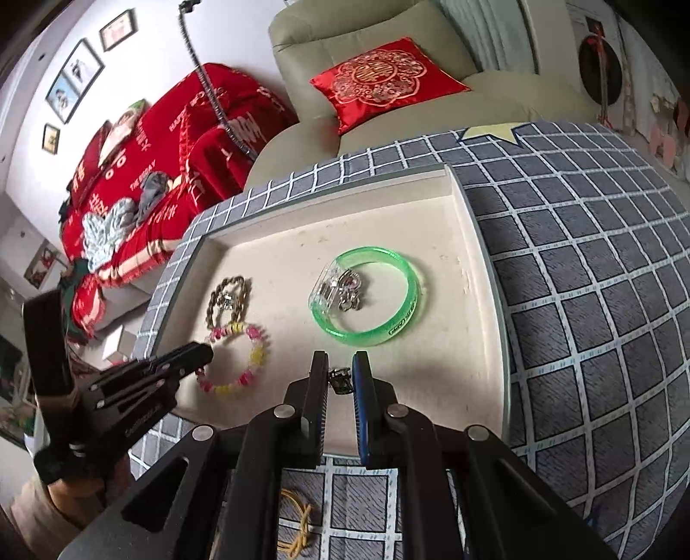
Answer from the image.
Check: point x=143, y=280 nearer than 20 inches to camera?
no
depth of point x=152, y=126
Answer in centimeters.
approx. 102.8 centimeters
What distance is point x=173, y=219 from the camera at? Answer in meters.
approx. 0.893 meters
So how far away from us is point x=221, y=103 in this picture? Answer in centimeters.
approx. 85.9 centimeters
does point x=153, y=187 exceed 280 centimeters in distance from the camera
no
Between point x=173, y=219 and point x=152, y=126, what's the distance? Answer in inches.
approx. 32.1 inches
